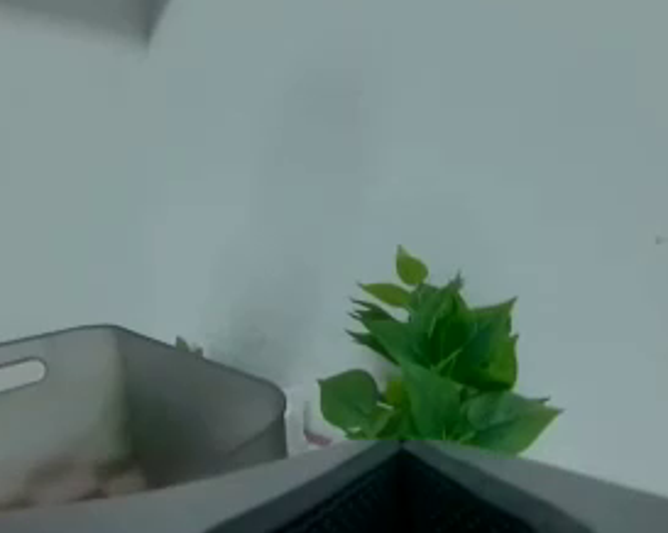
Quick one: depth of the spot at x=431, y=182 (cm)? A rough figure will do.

43

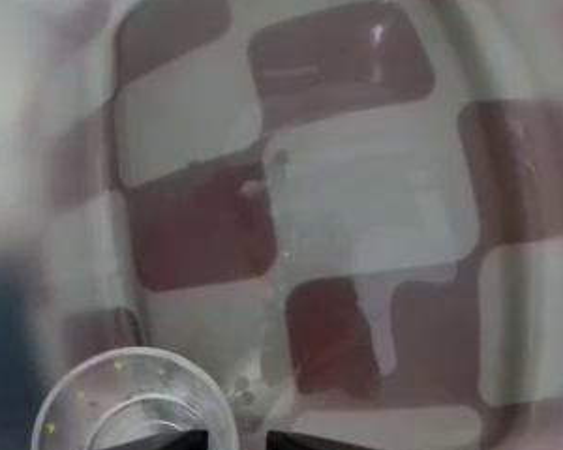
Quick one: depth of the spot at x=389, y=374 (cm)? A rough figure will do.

12

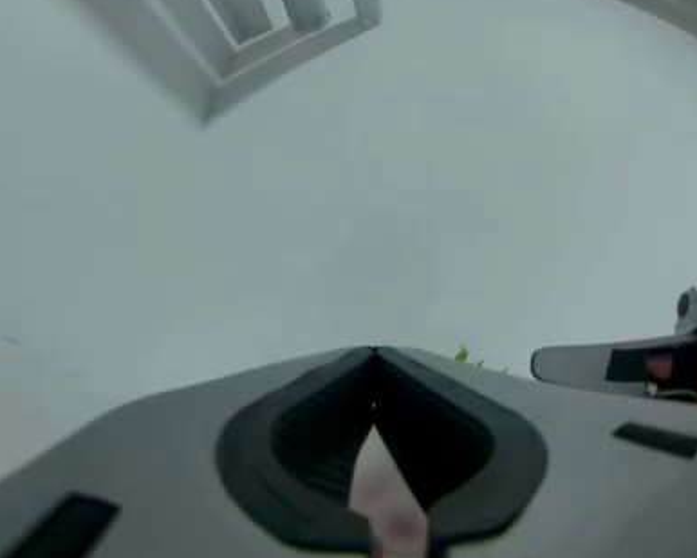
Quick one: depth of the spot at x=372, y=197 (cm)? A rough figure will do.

62

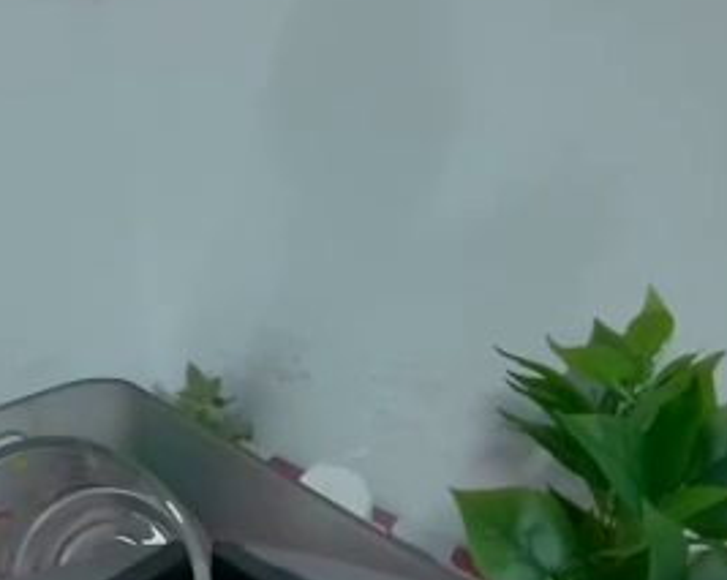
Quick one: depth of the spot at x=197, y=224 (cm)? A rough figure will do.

56

